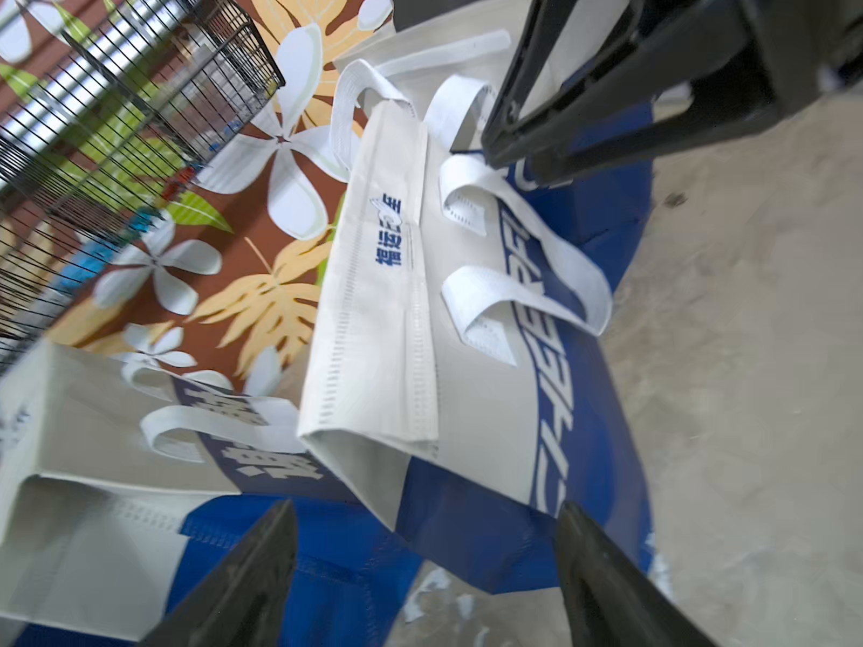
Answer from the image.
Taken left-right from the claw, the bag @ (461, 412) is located 1.1 centimetres to the right.
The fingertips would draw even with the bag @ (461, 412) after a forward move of 2.6 centimetres.
